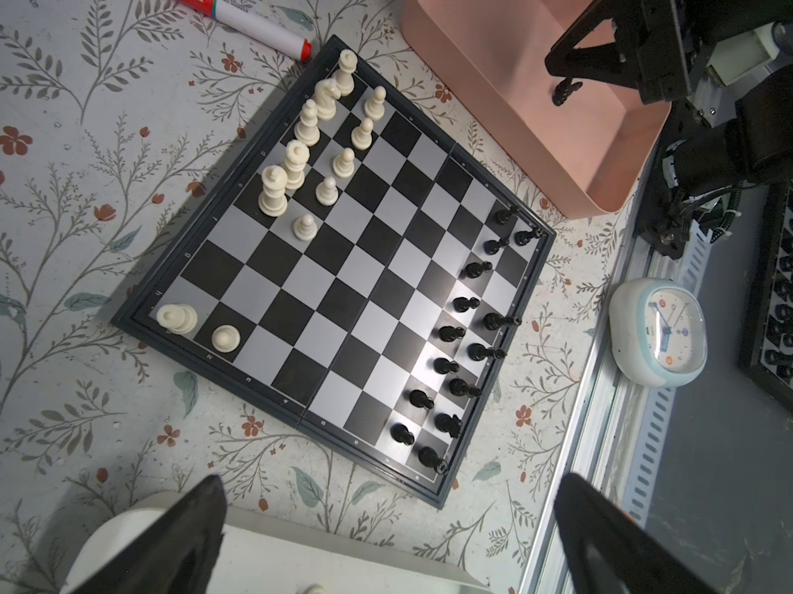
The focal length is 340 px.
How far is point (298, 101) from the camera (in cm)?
24.8
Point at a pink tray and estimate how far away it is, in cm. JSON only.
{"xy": [578, 146], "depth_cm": 36.7}
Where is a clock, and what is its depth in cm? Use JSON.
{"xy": [658, 334], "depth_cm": 34.0}
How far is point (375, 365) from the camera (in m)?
0.248
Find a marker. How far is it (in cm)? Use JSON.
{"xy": [267, 32], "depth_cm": 25.4}
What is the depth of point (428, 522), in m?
0.271
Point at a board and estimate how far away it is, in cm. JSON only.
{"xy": [338, 305], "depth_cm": 24.3}
